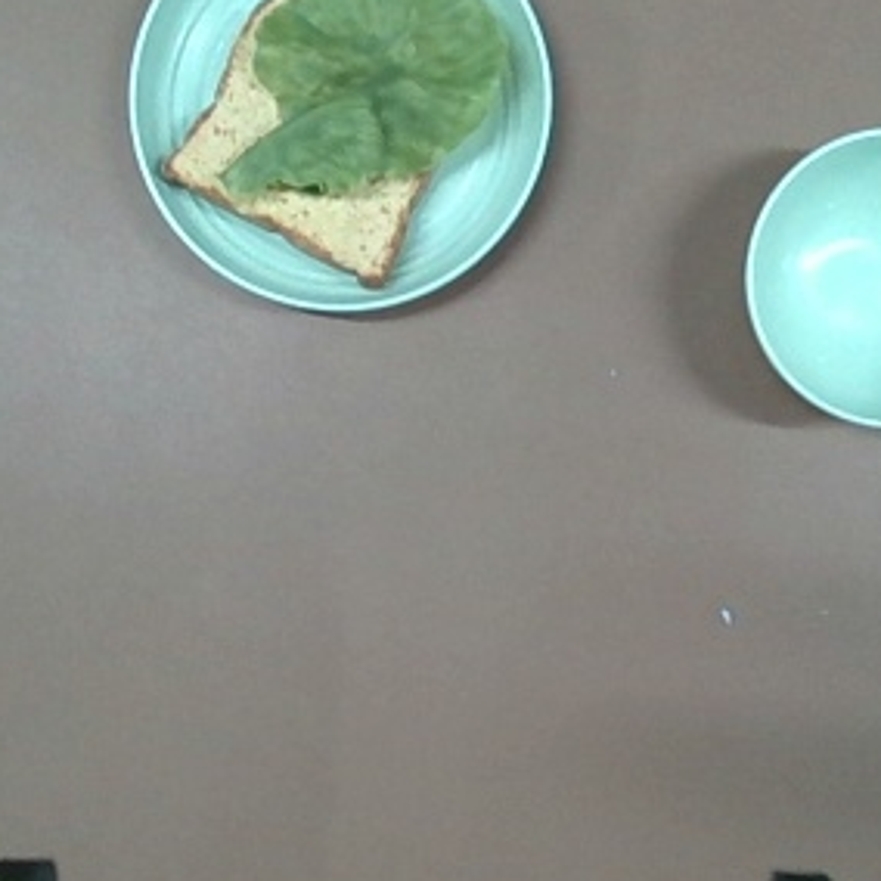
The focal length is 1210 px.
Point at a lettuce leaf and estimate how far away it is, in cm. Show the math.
Position in the image: (380, 63)
Endpoints: (255, 69), (507, 69)
Size in the image = 507 - 255 = 252 px
Physical size ≈ 11.7 cm
Depth = focal length · physical size / size in the image = 1210 · 11.7 / 252 = 56.2 cm
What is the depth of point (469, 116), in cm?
56.2
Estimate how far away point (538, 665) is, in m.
0.60
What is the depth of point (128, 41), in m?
0.58
